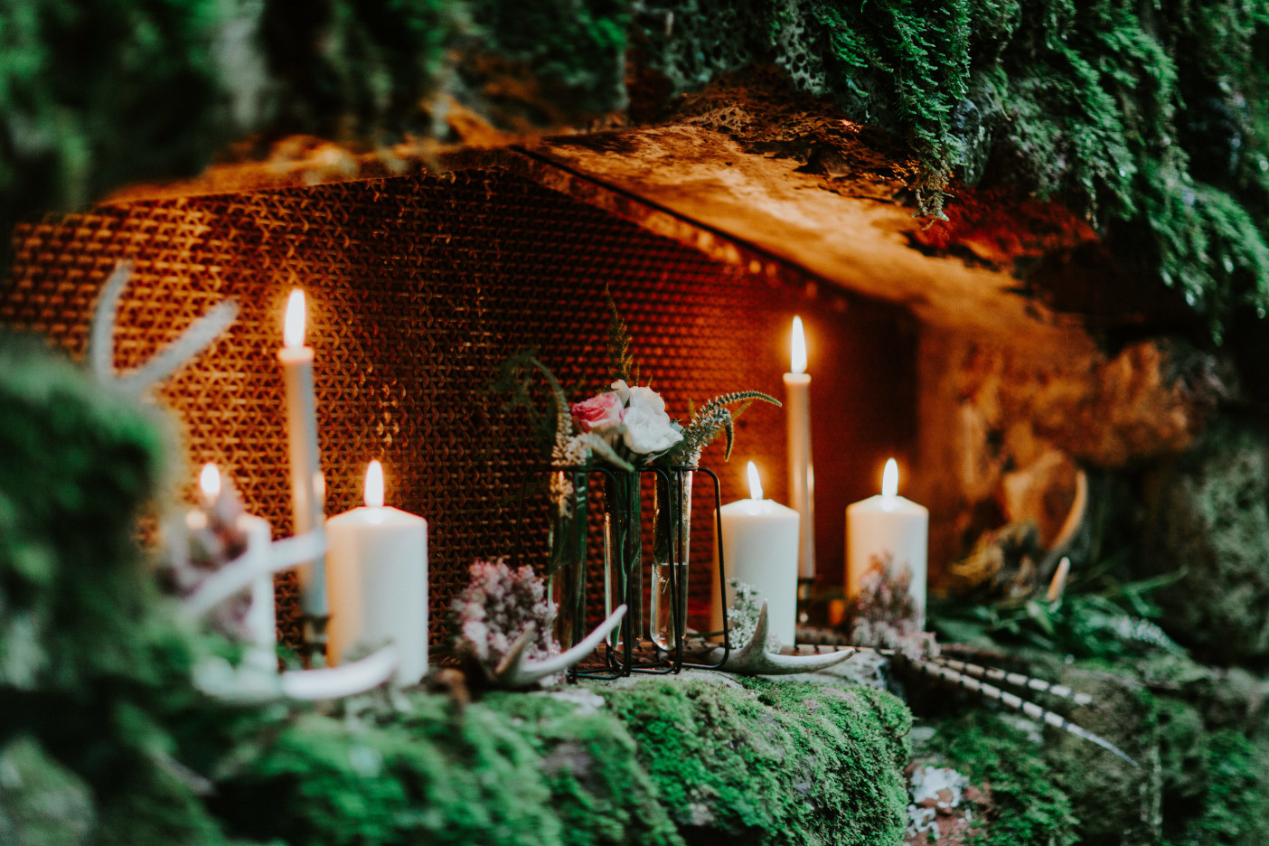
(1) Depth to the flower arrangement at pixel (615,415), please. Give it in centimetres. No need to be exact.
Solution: Roughly 88 cm from the viewpoint.
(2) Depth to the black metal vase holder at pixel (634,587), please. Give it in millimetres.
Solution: About 917 mm from the camera.
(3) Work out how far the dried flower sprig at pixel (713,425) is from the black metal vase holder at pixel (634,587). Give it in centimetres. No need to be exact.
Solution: Roughly 13 cm.
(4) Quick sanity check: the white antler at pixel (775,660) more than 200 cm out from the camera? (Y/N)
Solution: N
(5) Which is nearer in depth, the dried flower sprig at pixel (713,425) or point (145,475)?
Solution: point (145,475)
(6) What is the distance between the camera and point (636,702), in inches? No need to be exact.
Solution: 33 in, roughly.
